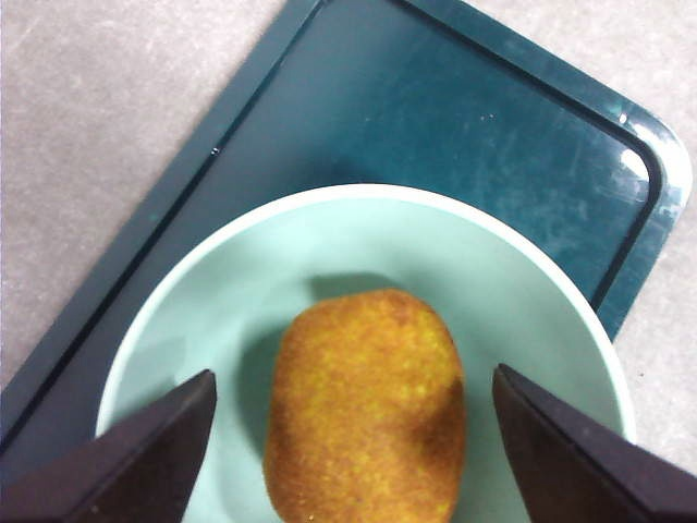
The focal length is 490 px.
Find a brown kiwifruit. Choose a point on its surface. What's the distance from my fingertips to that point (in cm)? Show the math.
Where the fingertips would meet: at (360, 381), depth ≈ 12.3 cm
Brown kiwifruit: at (366, 408), depth ≈ 12.0 cm
Ahead = object depth - fingertip depth = 12.0 - 12.3 = -0.3 cm
Right of the fingertips ≈ 0.1 cm
Down from the fingertips ≈ 0.6 cm
Total distance = sqrt(ahead^2 + right^2 + down^2) = sqrt((-0.3)^2 + 0.1^2 + 0.6^2) = 0.7 cm
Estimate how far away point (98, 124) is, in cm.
18.4
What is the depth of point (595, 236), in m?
0.179
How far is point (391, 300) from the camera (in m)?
0.135
